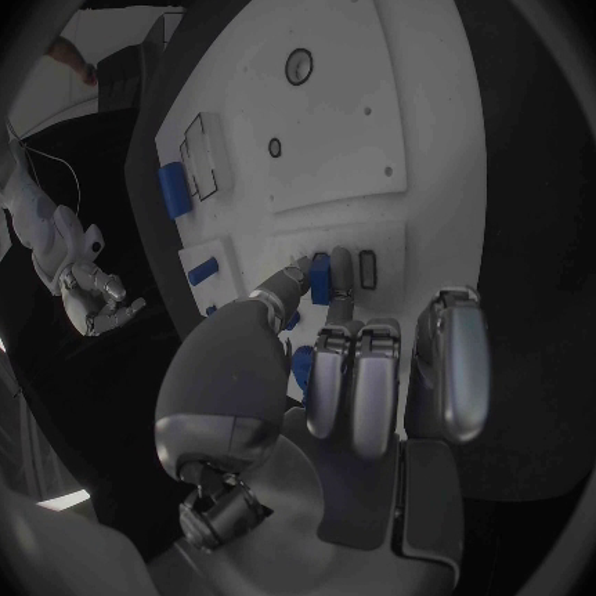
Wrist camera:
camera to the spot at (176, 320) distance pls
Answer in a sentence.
In camera coordinates, the spot at (176, 320) has a depth of 22 inches.
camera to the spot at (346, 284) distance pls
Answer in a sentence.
In camera coordinates, the spot at (346, 284) has a depth of 5 inches.
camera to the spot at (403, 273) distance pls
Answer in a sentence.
In camera coordinates, the spot at (403, 273) has a depth of 4 inches.
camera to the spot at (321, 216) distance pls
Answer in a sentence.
In camera coordinates, the spot at (321, 216) has a depth of 5 inches.
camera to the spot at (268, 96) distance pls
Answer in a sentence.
In camera coordinates, the spot at (268, 96) has a depth of 4 inches.
